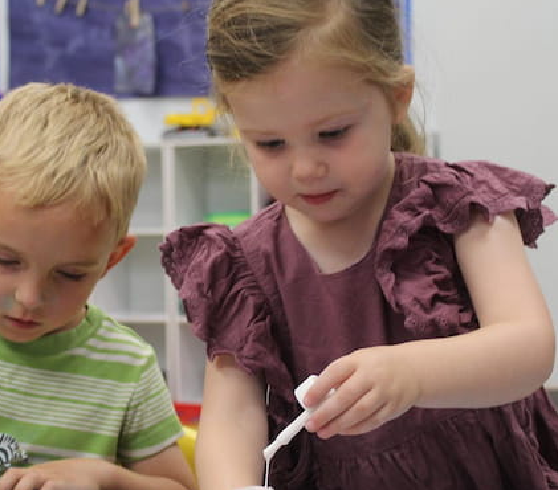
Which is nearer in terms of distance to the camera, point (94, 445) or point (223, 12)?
point (223, 12)

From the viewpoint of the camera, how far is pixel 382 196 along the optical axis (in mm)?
1076

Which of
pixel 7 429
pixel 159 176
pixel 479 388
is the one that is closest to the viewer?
pixel 479 388

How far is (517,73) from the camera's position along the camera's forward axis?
11.2 feet

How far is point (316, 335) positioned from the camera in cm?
106

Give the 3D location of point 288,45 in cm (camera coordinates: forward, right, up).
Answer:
(91, 1, 16)

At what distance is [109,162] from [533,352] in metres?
0.53

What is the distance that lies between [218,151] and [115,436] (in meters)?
2.49

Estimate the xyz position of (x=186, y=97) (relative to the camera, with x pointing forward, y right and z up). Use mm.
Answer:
(4049, -334, 531)

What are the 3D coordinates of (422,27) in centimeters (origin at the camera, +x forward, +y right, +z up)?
(368, 46, 70)

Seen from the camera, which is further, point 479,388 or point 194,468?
point 194,468

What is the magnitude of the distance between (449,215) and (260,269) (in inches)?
7.6

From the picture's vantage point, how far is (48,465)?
109 cm

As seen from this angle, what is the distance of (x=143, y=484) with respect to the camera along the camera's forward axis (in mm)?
1178

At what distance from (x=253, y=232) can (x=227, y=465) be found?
25 centimetres

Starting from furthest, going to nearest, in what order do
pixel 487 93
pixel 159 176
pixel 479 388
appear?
1. pixel 159 176
2. pixel 487 93
3. pixel 479 388

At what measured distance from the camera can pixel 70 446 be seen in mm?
1259

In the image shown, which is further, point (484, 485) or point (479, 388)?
point (484, 485)

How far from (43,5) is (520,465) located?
347cm

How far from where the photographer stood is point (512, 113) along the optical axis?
3.40 meters

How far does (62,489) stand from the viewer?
1.04 meters

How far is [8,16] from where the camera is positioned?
13.8ft

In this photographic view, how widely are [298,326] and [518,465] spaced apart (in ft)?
0.78
